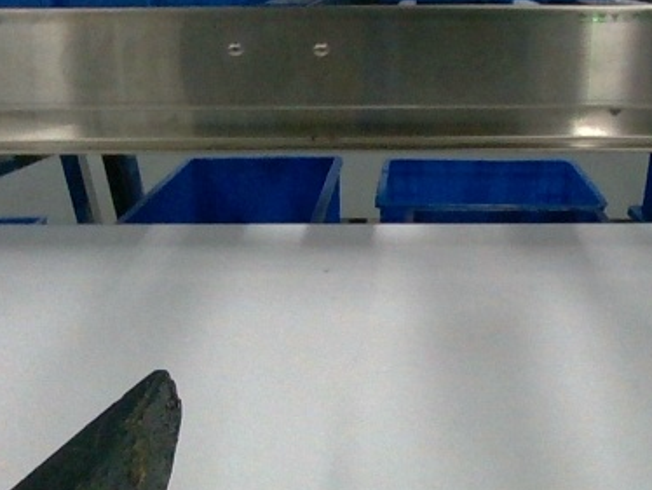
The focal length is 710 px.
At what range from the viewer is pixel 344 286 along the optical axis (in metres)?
0.502

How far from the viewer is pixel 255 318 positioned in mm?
479

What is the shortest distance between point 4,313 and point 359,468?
285mm

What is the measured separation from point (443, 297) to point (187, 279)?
18.5cm

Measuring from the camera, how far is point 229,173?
1564 millimetres

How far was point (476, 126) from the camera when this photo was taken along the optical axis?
0.488 meters

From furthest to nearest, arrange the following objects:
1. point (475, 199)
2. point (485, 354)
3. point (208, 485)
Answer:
point (475, 199)
point (485, 354)
point (208, 485)

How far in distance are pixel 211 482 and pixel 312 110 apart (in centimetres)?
25.3

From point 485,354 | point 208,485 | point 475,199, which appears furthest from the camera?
point 475,199

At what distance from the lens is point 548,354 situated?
42.2cm

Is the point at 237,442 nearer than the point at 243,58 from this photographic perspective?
Yes

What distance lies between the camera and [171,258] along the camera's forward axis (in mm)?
552

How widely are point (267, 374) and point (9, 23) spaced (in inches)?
11.12

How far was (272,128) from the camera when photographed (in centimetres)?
50.1

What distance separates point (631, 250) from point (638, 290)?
0.056 m

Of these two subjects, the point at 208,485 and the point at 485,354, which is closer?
the point at 208,485

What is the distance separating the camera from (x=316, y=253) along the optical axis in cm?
54.2

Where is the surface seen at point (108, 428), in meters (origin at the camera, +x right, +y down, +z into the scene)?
(-0.026, 0.022, 0.088)

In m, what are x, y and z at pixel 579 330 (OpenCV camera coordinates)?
(0.164, 0.056, 0.440)

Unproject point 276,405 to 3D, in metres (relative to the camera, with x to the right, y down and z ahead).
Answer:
(-0.027, 0.091, 0.404)

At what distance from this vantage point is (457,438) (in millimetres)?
370

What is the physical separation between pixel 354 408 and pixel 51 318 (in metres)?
0.228

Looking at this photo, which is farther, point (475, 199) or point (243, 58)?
point (475, 199)
